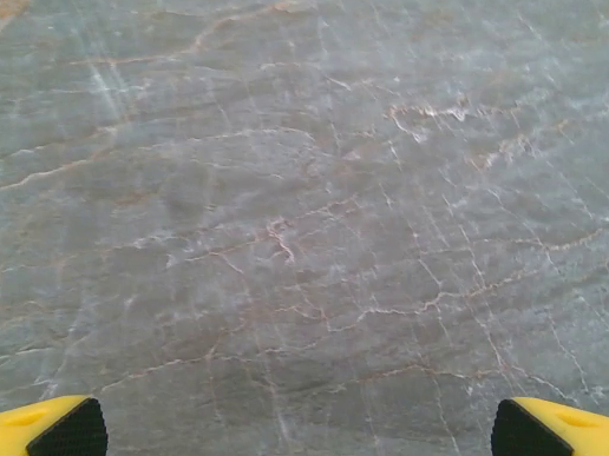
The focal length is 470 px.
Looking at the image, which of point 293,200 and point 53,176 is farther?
point 53,176

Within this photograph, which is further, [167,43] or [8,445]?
[167,43]

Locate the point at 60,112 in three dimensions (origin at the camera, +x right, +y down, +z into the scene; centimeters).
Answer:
(-13.5, -6.4, 25.5)

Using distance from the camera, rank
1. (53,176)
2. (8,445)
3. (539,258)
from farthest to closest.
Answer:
1. (53,176)
2. (539,258)
3. (8,445)

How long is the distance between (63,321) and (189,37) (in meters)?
0.197

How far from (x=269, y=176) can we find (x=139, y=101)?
0.098m

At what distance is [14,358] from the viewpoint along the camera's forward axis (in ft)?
0.540

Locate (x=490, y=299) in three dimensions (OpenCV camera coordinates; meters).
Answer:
(0.066, 0.026, 0.165)

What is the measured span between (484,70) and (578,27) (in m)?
0.067

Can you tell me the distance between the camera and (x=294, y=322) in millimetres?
166

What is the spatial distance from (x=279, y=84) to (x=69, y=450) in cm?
21.3

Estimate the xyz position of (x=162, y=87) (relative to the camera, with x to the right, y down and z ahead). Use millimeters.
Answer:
(-80, -79, 262)

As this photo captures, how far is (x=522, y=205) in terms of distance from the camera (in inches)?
7.50

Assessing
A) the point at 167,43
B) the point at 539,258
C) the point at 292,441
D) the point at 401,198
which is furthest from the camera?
the point at 167,43

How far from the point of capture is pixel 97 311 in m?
0.175

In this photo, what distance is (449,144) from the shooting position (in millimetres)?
215

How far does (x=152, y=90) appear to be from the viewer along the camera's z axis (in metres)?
0.261

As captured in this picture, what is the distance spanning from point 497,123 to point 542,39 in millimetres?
78

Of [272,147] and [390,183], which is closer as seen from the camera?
[390,183]

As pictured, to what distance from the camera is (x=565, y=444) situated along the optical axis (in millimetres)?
70

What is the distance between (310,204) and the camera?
20.0 cm

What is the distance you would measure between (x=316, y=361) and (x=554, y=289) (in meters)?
0.089

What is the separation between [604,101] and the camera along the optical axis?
225 mm
